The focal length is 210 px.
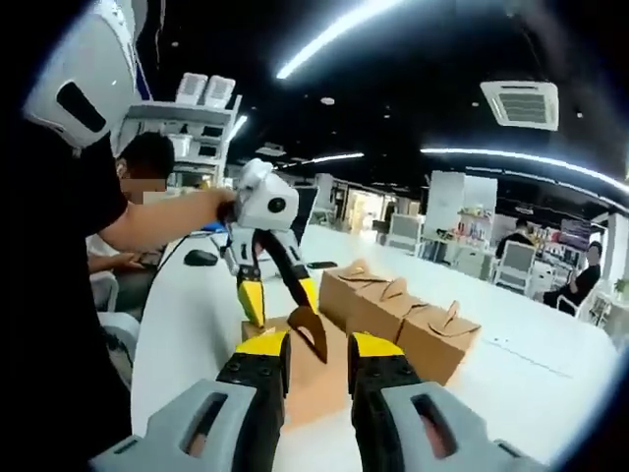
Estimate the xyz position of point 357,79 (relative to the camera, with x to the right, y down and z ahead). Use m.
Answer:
(0.499, -2.022, 2.051)

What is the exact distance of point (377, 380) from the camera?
0.063 meters

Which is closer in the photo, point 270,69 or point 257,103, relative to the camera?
point 270,69

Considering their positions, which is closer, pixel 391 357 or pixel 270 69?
pixel 391 357

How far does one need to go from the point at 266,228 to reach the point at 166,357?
22.4 cm

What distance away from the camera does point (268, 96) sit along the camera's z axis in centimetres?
282.1

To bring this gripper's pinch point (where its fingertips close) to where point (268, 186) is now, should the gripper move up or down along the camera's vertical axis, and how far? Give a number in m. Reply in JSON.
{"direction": "up", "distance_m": 0.116}

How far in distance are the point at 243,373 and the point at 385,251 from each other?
1143 mm

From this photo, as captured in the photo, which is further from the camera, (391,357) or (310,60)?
(310,60)

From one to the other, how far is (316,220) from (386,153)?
2.474 m

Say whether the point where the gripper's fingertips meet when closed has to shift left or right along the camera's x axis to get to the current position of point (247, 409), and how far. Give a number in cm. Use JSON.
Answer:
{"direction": "left", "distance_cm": 3.2}

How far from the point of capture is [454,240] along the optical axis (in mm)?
2920

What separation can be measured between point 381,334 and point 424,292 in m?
0.382

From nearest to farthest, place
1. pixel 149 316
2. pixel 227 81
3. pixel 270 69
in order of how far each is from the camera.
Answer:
pixel 149 316 → pixel 227 81 → pixel 270 69

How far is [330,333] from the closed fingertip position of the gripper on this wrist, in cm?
7.8

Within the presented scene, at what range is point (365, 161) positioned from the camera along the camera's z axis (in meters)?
5.009

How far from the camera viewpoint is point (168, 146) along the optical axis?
0.500 meters

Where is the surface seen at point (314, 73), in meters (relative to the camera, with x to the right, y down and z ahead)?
(-0.054, -2.136, 2.079)

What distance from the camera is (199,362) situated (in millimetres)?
193

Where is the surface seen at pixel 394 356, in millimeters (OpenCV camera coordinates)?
(34, 52, 76)

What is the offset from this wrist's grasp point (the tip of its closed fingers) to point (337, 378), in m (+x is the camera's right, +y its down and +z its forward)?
(0.004, 0.058, 0.012)

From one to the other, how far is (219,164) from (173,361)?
200.6cm

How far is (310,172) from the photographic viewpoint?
5.433 metres

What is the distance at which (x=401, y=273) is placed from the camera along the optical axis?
72.8cm

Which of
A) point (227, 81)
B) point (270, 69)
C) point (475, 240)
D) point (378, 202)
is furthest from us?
point (378, 202)

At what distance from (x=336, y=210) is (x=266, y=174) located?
201.45 inches

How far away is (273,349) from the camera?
85mm
